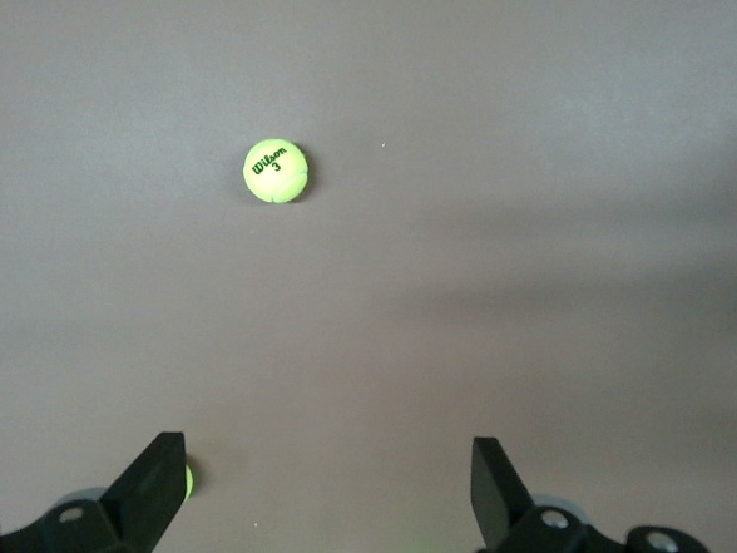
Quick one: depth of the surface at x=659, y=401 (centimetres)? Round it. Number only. 63
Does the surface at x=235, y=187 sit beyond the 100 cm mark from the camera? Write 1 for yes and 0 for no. 0
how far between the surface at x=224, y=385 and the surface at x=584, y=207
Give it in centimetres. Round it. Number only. 49
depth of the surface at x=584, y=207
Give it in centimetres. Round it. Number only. 57
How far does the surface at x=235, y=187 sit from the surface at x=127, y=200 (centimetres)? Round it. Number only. 13
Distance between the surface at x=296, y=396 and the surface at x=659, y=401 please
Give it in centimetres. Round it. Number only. 47
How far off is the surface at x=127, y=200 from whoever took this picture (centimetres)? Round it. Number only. 57
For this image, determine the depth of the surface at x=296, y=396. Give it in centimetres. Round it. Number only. 62
